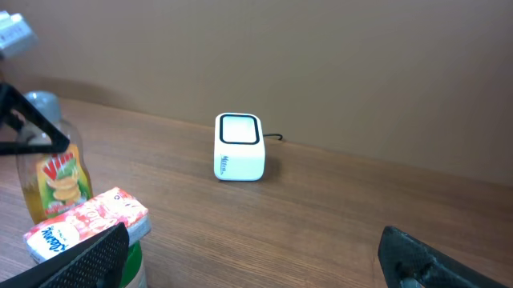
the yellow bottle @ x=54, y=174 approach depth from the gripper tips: 5.8 in
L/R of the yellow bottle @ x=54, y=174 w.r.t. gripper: left
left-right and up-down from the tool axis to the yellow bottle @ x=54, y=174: left by 7.9 in; down by 2.5 in
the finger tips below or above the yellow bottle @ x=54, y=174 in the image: below
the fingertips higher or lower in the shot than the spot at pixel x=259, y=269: higher
